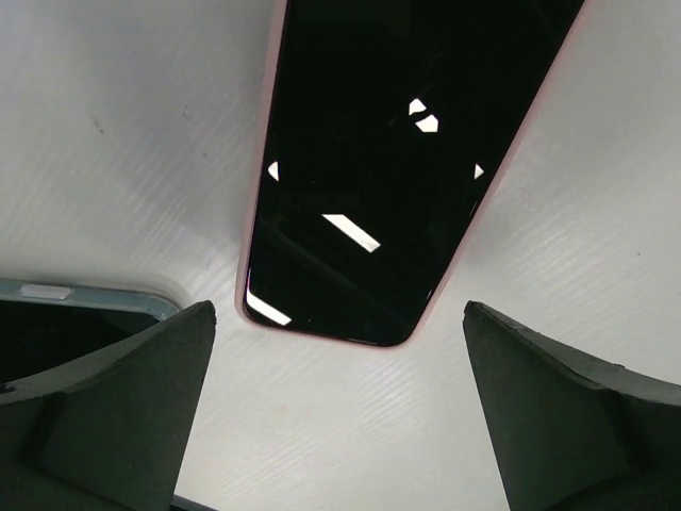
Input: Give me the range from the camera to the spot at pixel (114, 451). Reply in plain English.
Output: Along the camera's viewing axis, the spot at pixel (114, 451) is 8.6 cm out.
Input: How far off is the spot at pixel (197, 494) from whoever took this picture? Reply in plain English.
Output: Measured from the camera, the spot at pixel (197, 494) is 29.2 cm away.
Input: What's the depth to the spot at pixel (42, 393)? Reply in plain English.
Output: Along the camera's viewing axis, the spot at pixel (42, 393) is 7.1 cm out.
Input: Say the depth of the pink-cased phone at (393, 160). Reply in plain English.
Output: The pink-cased phone at (393, 160) has a depth from the camera of 12.5 cm.
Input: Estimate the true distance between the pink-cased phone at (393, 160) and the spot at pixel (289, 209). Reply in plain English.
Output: In the real scene, the pink-cased phone at (393, 160) and the spot at pixel (289, 209) are separated by 3.7 cm, point to point.
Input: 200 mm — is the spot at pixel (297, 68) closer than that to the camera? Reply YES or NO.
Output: YES.
